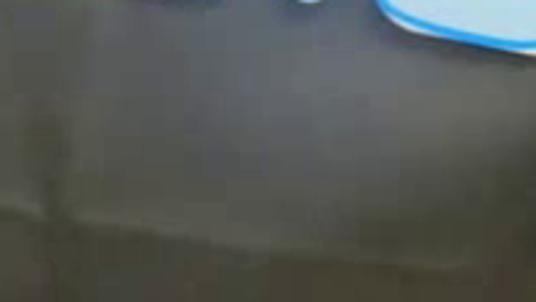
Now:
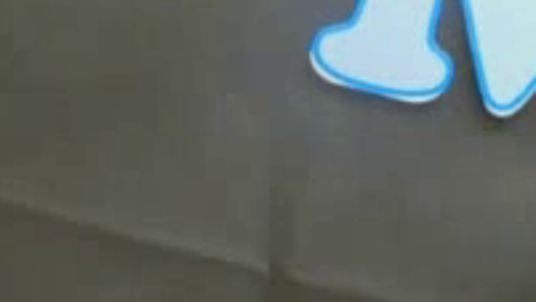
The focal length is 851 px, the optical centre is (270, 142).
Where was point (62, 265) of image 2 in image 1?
out of view
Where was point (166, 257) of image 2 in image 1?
out of view
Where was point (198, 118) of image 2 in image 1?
out of view
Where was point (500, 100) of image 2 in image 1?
out of view
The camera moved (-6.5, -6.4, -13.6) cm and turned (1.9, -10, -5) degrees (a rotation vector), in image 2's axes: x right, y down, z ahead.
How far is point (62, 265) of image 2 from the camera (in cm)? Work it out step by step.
In image 1: out of view, so can't triangulate
Estimated depth ≈ 79.3 cm
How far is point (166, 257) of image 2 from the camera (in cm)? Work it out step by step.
In image 1: out of view, so can't triangulate
Estimated depth ≈ 79.7 cm
